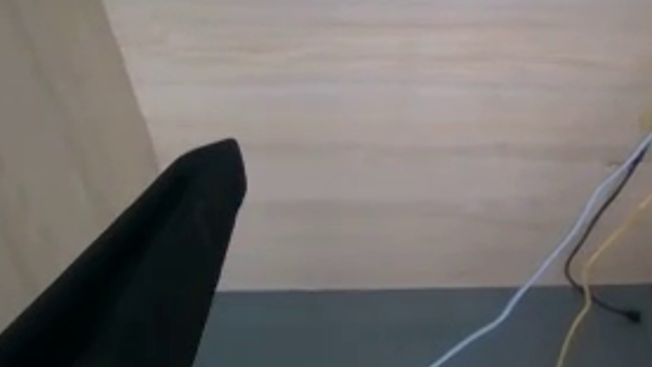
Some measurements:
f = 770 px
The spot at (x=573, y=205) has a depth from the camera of 1081 mm.
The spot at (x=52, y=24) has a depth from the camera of 811 mm.
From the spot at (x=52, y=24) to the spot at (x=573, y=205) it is 675 mm.
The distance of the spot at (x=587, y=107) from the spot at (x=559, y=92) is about 44 mm.
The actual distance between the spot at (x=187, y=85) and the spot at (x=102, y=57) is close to 104 mm.
